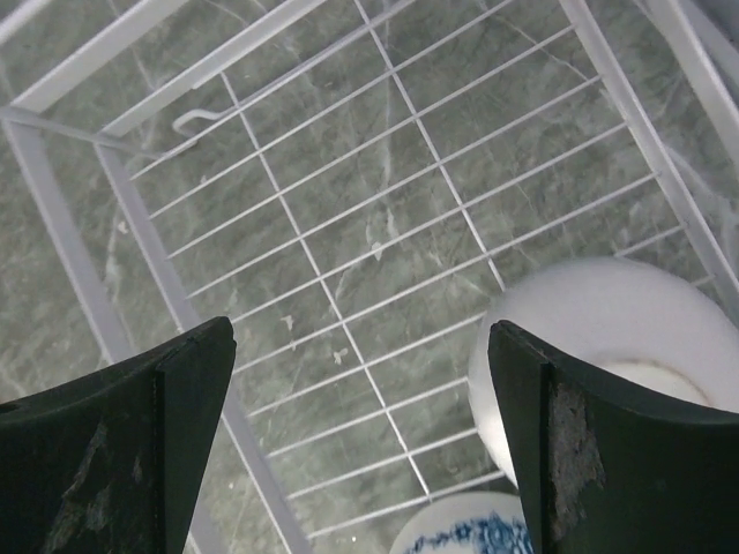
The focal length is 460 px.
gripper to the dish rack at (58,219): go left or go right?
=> left
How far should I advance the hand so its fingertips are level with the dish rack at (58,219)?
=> 7.3 centimeters
